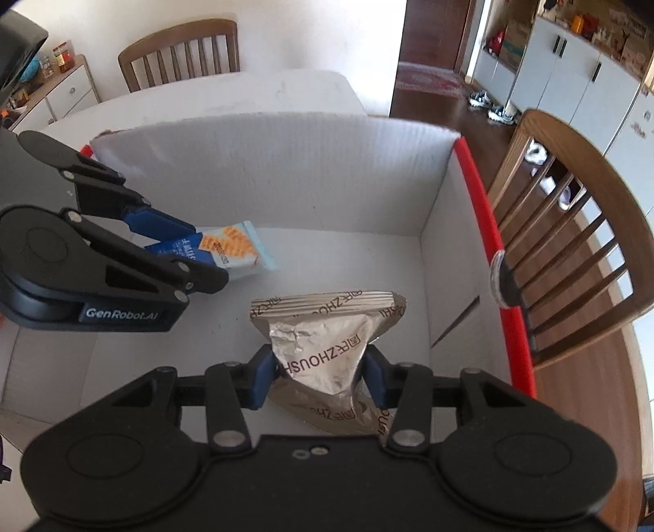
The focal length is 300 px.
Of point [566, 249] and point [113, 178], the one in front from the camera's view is point [113, 178].
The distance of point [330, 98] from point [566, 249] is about 525 mm.
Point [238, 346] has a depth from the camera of 204 mm.
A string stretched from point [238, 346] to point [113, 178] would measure 140 mm.
